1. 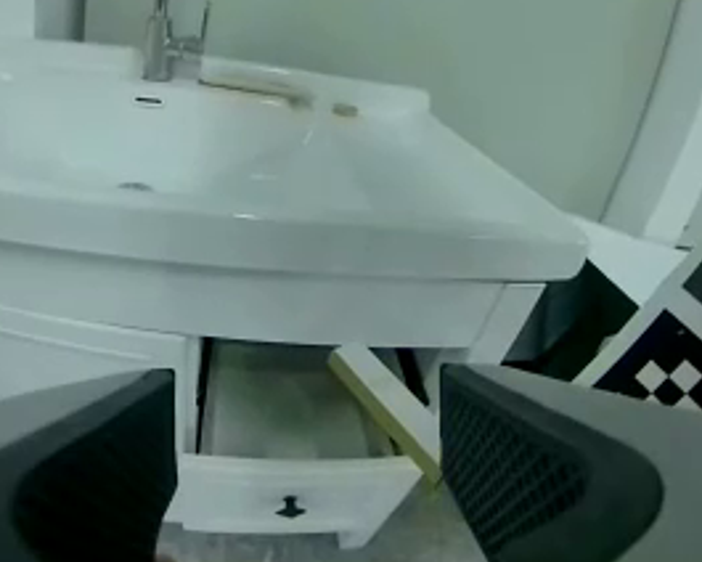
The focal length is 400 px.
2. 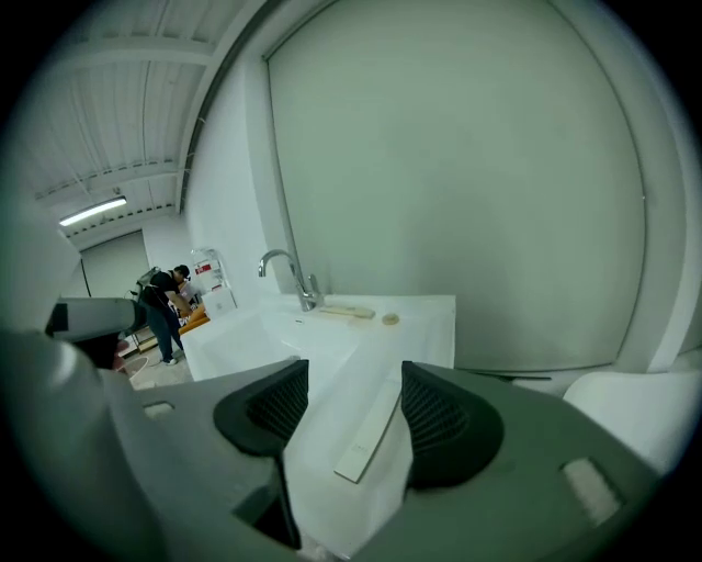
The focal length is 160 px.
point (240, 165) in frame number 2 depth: 711mm
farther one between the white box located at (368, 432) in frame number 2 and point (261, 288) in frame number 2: Point (261, 288) in frame number 2
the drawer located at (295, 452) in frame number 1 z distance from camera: 591mm
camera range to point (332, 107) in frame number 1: 673mm
